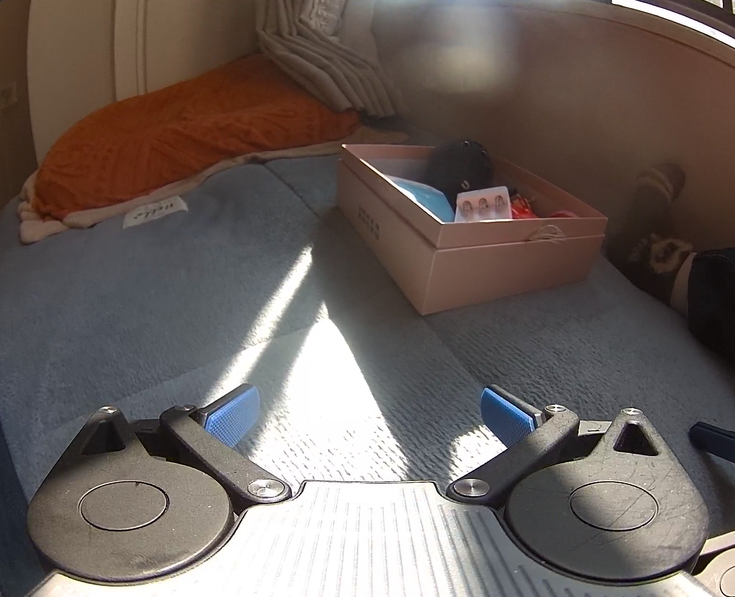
Q1. Locate the pink cardboard box and estimate the distance from the camera (mm). Answer "n/a" if you can't see it.
A1. x=506, y=259, 236 millimetres

